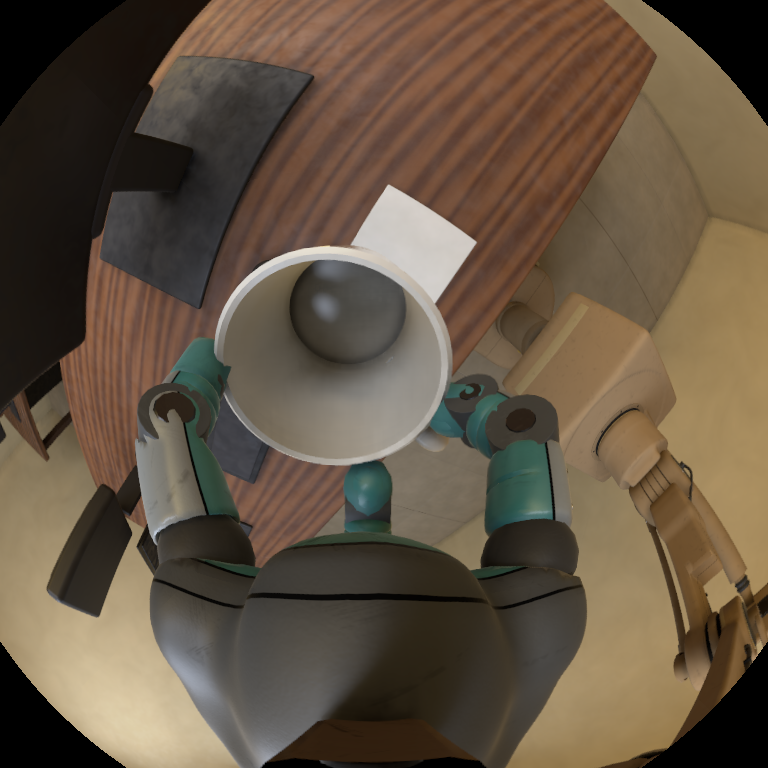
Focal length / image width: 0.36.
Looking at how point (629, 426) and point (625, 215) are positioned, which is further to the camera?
point (625, 215)

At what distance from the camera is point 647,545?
868 mm

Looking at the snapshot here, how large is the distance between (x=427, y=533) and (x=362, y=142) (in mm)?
2801

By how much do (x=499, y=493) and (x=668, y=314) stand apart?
7.864 feet

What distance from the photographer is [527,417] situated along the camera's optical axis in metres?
0.07

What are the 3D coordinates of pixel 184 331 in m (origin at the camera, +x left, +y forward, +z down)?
(0.471, 0.532, -0.124)

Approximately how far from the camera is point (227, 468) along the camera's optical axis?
73.0 centimetres

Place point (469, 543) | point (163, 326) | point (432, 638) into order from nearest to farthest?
point (432, 638) < point (163, 326) < point (469, 543)

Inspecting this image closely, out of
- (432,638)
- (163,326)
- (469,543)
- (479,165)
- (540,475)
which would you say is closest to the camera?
(432,638)

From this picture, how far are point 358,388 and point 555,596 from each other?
0.14 m

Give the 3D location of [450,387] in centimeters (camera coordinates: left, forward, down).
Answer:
(-2.5, 10.4, 0.1)

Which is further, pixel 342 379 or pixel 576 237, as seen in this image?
pixel 576 237

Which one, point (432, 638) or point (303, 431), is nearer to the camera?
point (432, 638)

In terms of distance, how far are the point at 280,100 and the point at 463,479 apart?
2.23 m

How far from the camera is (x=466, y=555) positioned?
6.938 ft

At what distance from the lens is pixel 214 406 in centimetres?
7.9

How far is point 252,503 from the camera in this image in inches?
34.43

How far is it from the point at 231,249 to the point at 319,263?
1.447 ft

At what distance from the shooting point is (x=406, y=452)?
5.834ft

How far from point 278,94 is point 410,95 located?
0.24 metres

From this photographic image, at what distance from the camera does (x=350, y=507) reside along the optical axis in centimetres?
11.6

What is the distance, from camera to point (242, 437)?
2.179 ft

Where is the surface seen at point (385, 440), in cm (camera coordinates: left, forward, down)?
(-0.1, 11.8, 2.4)
